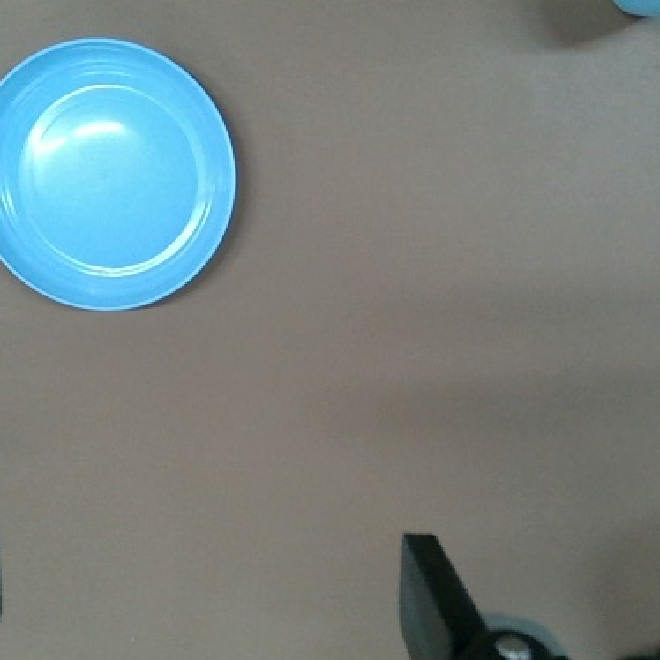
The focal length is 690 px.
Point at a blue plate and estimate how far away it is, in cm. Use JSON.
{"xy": [99, 152], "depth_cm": 52.1}
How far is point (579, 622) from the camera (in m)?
0.598
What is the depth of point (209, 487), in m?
0.577
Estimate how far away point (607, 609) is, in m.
0.595
